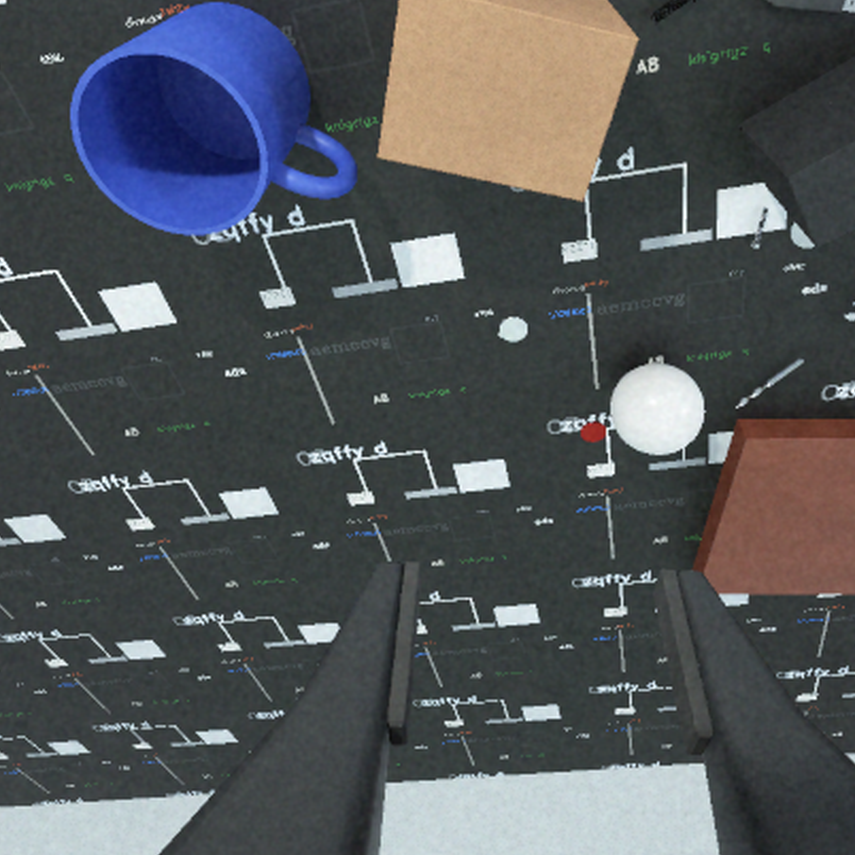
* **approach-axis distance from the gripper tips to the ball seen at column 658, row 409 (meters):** 0.26
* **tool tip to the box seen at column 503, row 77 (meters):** 0.23
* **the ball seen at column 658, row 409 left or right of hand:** right
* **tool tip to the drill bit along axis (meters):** 0.31
